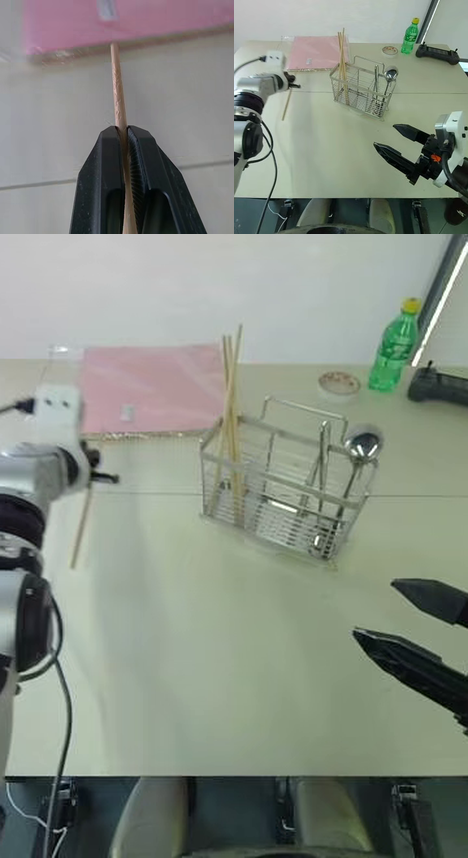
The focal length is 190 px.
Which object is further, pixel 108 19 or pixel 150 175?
pixel 108 19

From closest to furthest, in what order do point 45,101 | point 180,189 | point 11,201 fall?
point 180,189 < point 11,201 < point 45,101

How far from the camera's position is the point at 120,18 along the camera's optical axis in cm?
23.1

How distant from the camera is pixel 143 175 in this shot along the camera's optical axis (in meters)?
0.064

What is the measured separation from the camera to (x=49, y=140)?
17.0 cm

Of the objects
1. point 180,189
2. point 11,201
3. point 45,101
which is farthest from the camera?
point 45,101

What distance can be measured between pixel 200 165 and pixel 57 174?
11.9cm

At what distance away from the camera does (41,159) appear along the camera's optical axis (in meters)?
0.163

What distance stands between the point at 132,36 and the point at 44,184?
178mm

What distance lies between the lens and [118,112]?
108 mm

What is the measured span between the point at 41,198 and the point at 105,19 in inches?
8.01

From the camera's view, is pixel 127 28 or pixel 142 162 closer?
pixel 142 162

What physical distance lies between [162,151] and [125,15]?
0.688 ft

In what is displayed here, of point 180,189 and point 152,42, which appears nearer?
point 180,189

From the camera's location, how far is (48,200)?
0.148m

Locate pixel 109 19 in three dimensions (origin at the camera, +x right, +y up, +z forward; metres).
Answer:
(-0.009, 0.116, 0.230)

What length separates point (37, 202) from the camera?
14.8 cm

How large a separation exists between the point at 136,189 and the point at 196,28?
22.1 cm

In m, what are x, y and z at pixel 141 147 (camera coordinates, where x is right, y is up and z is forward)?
(0.009, -0.012, 0.073)

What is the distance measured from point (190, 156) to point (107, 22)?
0.172 meters

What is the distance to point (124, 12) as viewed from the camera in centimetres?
23.6

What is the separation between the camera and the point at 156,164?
67 mm

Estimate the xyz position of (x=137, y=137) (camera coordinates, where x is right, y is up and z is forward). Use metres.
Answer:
(0.008, -0.008, 0.079)
